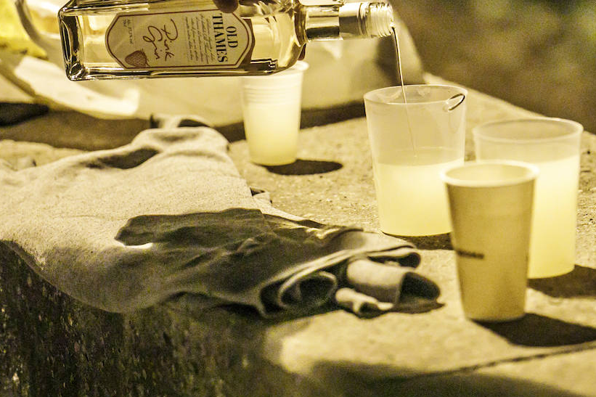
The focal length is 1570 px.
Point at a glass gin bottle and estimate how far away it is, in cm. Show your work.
Pixel: (202, 31)
Endpoints: (61, 37), (390, 19)
Apparent span = √((390 - 61)² + (37 - 19)²) = 329 px
Real span ≈ 27.8 cm
Depth = focal length · real span / apparent span = 1570 · 27.8 / 329 = 132.7 cm
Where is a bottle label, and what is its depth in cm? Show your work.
Pixel: (178, 40)
Endpoints: (106, 40), (252, 38)
Apparent span = √((252 - 106)² + (40 - 38)²) = 146 px
Real span ≈ 12.3 cm
Depth = focal length · real span / apparent span = 1570 · 12.3 / 146 = 132.3 cm
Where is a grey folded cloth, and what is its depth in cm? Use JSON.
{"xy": [185, 234], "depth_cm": 129.1}
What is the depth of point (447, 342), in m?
1.114
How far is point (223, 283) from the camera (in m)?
1.200
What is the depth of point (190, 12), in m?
1.310
